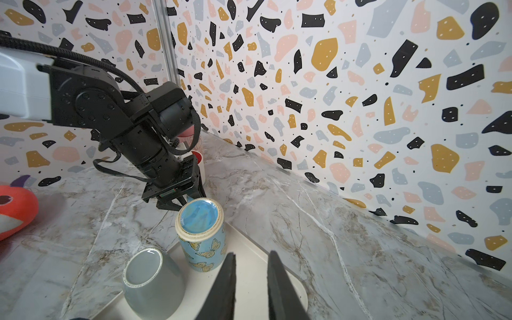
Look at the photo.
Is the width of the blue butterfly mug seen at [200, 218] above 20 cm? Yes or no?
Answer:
No.
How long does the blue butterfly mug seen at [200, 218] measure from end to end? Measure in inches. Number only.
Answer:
5.3
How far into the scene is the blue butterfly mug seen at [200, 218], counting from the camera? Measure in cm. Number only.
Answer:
31.7
